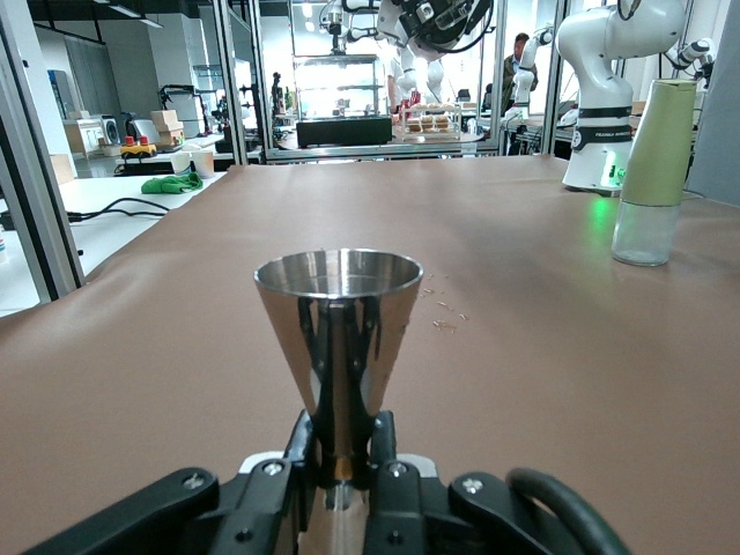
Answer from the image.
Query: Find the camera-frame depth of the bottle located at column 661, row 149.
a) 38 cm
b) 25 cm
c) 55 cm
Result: c
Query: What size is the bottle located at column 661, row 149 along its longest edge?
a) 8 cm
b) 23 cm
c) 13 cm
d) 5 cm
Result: b
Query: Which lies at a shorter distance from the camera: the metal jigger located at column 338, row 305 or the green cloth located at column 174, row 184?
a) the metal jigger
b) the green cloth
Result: a
